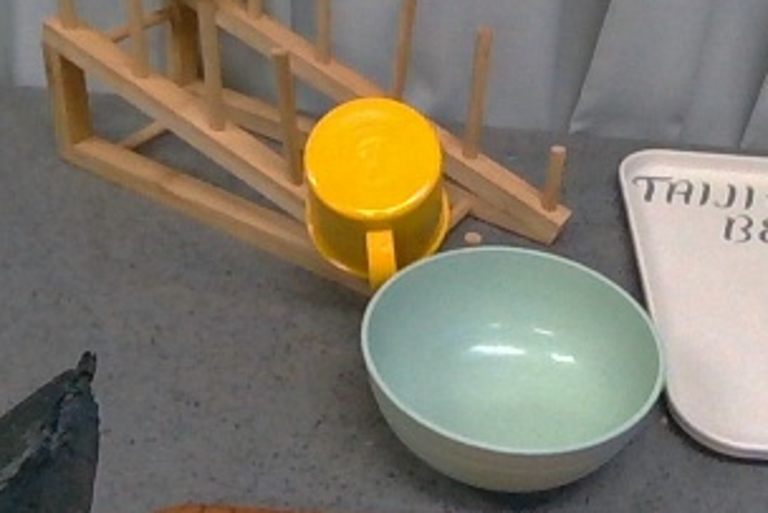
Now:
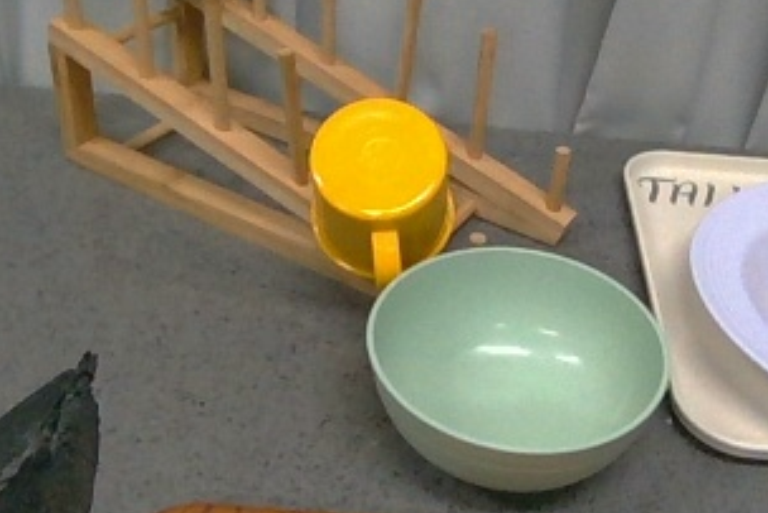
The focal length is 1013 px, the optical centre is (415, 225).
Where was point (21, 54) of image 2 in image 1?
[15, 53]
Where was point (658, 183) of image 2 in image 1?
[653, 182]
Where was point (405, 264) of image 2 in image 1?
[399, 263]
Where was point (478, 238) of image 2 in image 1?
[473, 238]
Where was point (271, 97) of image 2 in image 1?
[265, 96]
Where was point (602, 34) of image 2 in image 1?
[598, 32]
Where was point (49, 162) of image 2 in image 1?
[43, 162]
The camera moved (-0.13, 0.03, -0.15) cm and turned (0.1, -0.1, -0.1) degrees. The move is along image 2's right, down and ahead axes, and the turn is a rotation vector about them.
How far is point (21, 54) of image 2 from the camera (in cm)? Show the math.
Same point in image 1: (15, 53)
Lens distortion: small
With the camera's turn undone = (15, 53) rotated by (-0.1, 0.1, 0.1) degrees = (17, 54)
Shift in x = 17 - 21 = -4 px, too small to triangulate
Estimated depth: about 75.6 cm
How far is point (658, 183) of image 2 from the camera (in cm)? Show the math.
Same point in image 1: (653, 182)
Lens distortion: small
With the camera's turn undone = (653, 182) rotated by (-0.1, 0.1, 0.1) degrees = (655, 184)
Shift in x = 655 - 658 = -3 px, too small to triangulate
Estimated depth: about 69.5 cm
